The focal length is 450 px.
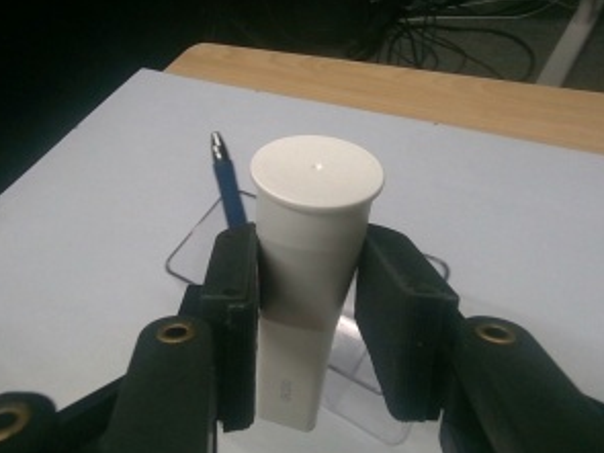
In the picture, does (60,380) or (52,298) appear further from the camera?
(52,298)

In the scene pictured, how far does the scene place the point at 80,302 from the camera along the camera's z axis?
13.91 inches

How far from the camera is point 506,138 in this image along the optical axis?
14.62 inches

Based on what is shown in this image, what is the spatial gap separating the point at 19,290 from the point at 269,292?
0.374 m

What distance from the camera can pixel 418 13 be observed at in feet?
5.845

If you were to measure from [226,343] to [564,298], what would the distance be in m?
0.270

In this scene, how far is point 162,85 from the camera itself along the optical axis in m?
0.543

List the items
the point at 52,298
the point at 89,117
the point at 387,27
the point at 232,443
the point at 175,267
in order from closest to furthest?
the point at 175,267 → the point at 232,443 → the point at 52,298 → the point at 89,117 → the point at 387,27

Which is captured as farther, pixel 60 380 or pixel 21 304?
pixel 21 304

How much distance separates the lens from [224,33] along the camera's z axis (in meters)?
1.363

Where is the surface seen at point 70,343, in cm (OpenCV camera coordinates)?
(-18.0, 9.1, 33.0)

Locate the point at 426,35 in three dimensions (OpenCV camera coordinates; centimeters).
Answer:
(45.4, -69.9, 168.9)

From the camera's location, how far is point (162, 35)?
114.4 cm

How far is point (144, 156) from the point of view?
46.1cm

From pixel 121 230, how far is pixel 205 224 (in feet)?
0.629

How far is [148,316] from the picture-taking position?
0.331 meters

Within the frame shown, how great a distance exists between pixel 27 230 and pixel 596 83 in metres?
1.496
